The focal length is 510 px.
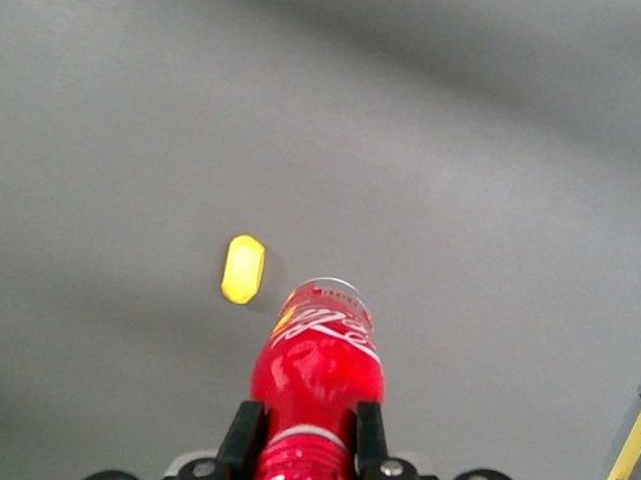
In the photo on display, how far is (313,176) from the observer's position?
62.0 cm

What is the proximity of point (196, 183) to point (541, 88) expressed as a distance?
43.5 cm

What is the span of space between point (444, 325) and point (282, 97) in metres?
0.346

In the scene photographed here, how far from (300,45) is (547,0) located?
29.9 centimetres

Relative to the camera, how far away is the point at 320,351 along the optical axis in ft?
0.527

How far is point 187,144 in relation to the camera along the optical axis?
2.036 feet

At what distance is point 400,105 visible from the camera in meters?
0.611

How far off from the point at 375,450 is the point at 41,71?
2.172ft

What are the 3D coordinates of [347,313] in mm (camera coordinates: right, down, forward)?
(11, 30, 201)

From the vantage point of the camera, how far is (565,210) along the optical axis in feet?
2.020

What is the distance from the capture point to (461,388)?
0.636 metres

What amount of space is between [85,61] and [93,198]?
16.4 centimetres

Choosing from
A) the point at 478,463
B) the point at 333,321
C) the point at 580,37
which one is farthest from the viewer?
the point at 478,463

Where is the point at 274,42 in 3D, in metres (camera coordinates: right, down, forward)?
(-0.054, -0.236, 0.609)

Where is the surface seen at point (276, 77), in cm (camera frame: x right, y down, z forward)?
(-5.3, -19.5, 61.2)

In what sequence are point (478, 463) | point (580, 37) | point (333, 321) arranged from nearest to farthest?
point (333, 321)
point (580, 37)
point (478, 463)

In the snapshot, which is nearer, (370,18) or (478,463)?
(370,18)

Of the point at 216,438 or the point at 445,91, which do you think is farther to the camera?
the point at 216,438

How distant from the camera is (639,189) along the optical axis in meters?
0.611

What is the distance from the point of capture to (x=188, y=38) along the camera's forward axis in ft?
2.004

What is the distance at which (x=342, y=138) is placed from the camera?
616mm

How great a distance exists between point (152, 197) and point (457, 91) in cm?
39.4
